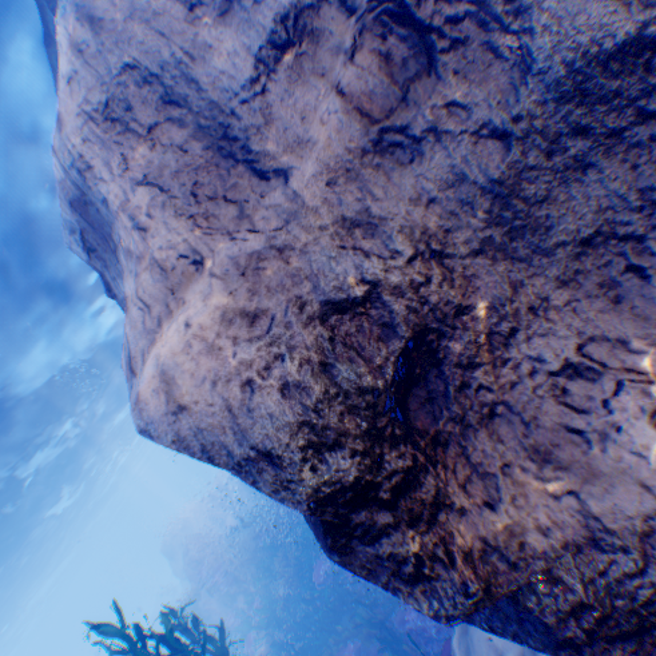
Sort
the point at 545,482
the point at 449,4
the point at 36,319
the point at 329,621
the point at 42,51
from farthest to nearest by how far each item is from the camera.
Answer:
1. the point at 329,621
2. the point at 36,319
3. the point at 42,51
4. the point at 449,4
5. the point at 545,482

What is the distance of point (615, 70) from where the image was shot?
2.93 meters

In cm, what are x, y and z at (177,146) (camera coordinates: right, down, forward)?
(-139, -165, 383)

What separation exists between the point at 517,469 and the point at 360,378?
3.99 ft

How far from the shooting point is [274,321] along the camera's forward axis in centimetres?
283

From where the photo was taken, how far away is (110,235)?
13.9ft

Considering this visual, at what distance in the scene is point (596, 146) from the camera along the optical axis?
3.04m

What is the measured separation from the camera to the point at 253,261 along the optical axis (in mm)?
3126

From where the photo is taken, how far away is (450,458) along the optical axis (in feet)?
9.50

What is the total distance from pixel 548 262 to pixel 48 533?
127 ft

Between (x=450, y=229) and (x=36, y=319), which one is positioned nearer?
(x=450, y=229)

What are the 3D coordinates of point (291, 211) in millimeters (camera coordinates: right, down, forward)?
(-293, -894, 3317)

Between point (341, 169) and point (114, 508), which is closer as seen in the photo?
point (341, 169)

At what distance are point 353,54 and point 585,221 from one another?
2085mm

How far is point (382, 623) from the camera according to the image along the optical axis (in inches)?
424

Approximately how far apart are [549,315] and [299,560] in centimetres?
1586

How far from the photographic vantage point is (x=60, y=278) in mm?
11756

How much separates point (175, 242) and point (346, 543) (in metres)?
2.54

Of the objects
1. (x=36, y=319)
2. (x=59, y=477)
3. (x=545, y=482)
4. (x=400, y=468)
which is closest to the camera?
(x=400, y=468)

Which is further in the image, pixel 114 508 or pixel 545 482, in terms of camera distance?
pixel 114 508

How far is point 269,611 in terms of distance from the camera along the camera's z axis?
16413mm

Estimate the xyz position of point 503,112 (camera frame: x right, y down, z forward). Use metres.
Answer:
(1.19, -1.48, 3.10)

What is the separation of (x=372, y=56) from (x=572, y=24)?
4.19 feet
